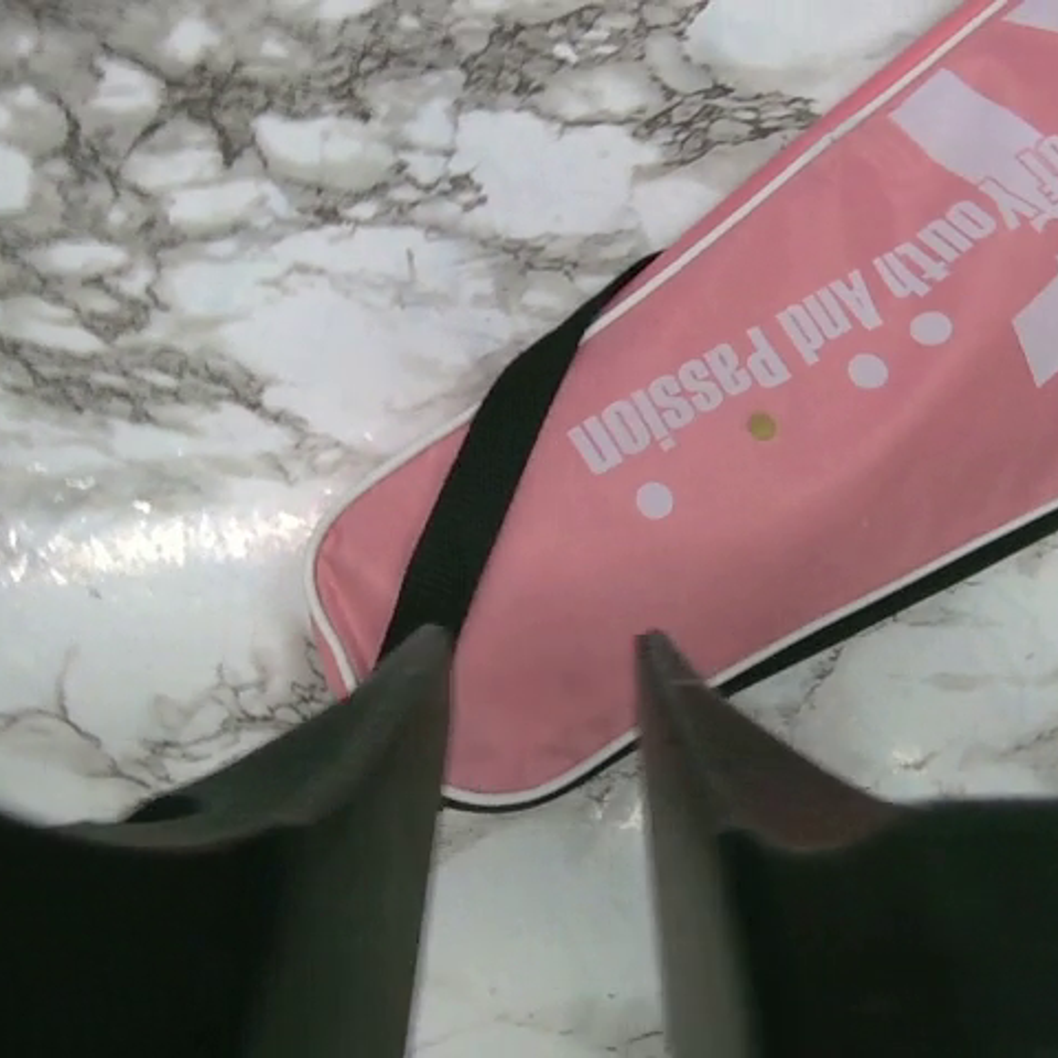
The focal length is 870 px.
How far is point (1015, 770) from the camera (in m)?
0.293
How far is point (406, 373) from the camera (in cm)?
25.8
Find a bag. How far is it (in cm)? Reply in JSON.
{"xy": [862, 441], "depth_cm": 25.0}
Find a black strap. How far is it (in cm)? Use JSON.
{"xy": [477, 497], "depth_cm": 23.0}
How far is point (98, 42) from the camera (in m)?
0.245
